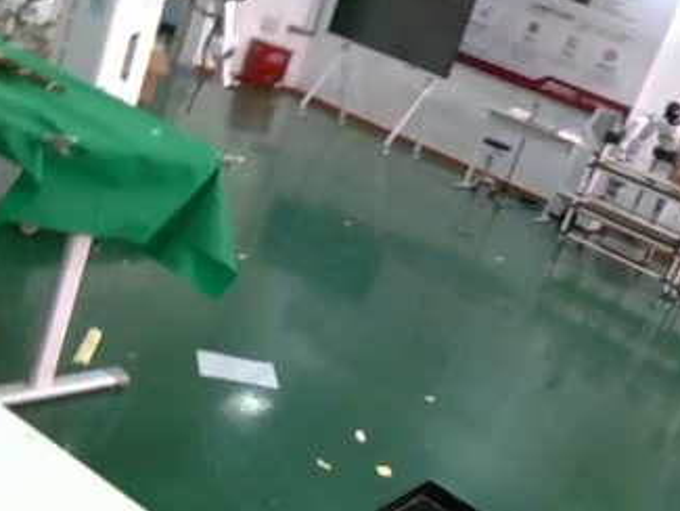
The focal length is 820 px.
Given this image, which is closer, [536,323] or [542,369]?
[542,369]

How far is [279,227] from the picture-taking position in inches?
169.73

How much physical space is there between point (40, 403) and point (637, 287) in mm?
4748

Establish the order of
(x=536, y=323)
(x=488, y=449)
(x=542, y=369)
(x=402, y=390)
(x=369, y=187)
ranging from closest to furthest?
1. (x=488, y=449)
2. (x=402, y=390)
3. (x=542, y=369)
4. (x=536, y=323)
5. (x=369, y=187)

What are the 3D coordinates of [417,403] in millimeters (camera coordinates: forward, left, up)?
(2796, -268, -509)

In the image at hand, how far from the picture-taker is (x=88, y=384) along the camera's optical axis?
221.0 centimetres

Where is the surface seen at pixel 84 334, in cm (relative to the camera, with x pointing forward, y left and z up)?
(252.8, 73.9, -23.6)

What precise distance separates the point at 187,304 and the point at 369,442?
3.025 feet

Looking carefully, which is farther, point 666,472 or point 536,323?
point 536,323

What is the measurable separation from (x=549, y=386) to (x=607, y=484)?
742 mm

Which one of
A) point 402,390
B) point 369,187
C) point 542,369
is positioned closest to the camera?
point 402,390

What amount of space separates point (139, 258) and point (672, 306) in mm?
3948

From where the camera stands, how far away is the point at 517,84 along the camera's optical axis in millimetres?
6834

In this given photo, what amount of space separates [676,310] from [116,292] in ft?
13.354

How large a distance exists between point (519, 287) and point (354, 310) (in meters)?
1.602

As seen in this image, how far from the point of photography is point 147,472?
195.5 centimetres

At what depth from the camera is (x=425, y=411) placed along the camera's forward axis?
273.8 cm

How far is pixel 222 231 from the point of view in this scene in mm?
2113

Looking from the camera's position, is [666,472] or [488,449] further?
[666,472]

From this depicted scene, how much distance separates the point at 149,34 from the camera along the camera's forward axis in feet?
10.531

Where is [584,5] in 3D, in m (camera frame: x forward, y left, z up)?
(6.529, -1.969, 2.013)

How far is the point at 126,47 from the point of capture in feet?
10.357

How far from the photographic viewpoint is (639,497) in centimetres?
261.6
